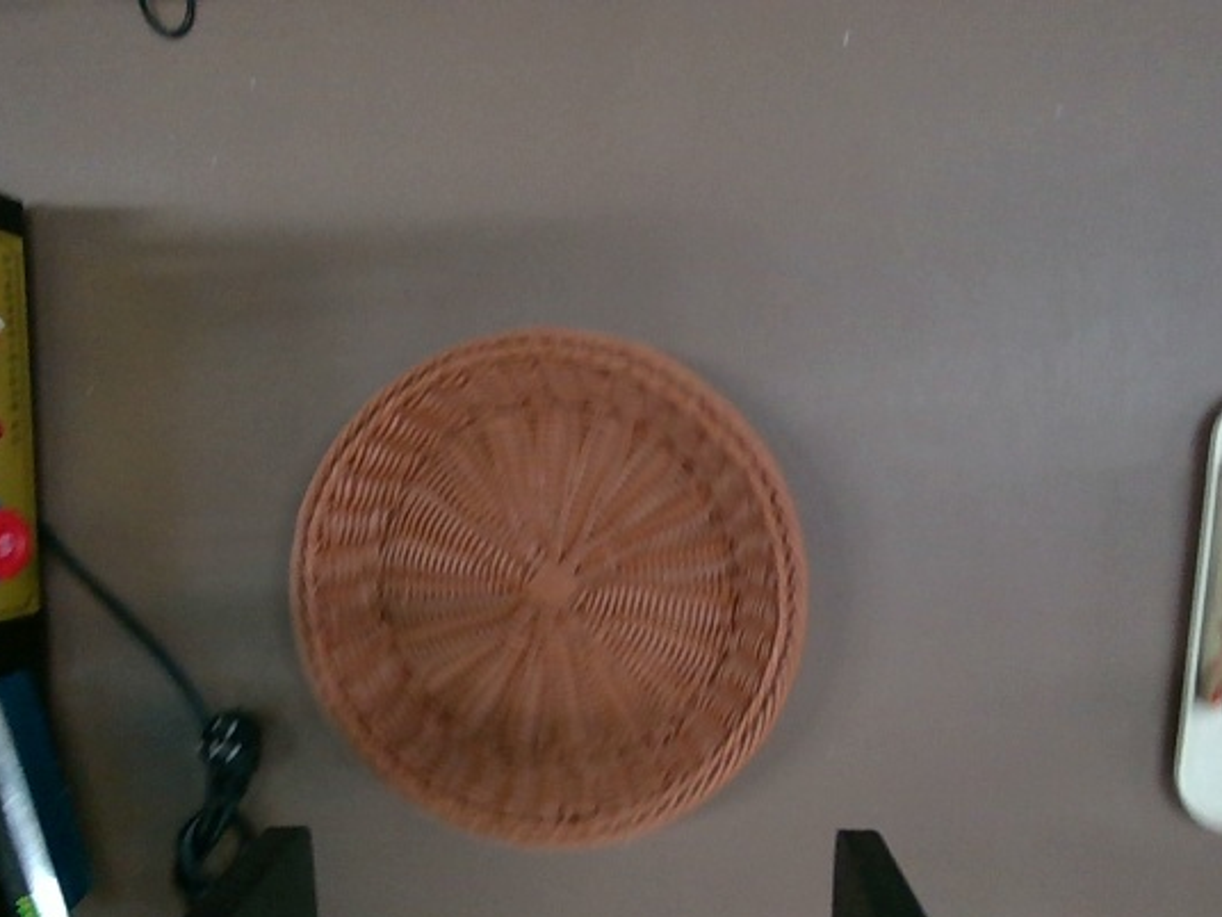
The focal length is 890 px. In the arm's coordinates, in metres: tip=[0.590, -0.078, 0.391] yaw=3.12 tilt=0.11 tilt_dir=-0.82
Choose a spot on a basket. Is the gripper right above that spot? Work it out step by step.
Basket: at (550, 585)
Going straight down, the gripper lands at: (672, 594)
Gap right in the image ≈ -0.074 m
Gap up in the image ≈ 0.005 m
Image right, in the arm's axes = (cos(yaw), sin(yaw)) = (cos(3.12), sin(3.12)) = (-1.000, 0.022)
Image up, in the arm's axes = (-sin(yaw), cos(yaw)) = (-0.022, -1.000)
Move = gap right × image right + gap up × image up = -0.074 × (-1.000, 0.022) + 0.005 × (-0.022, -1.000) = (0.074, -0.007) m
New position = tip + move = (0.590, -0.078) + (0.074, -0.007) = (0.664, -0.085) m
Distance to move = √(0.074² + (-0.007)²) = 0.074 m
Lined up (within 0.02 m)? 0.074 ≥ 0.02, so no
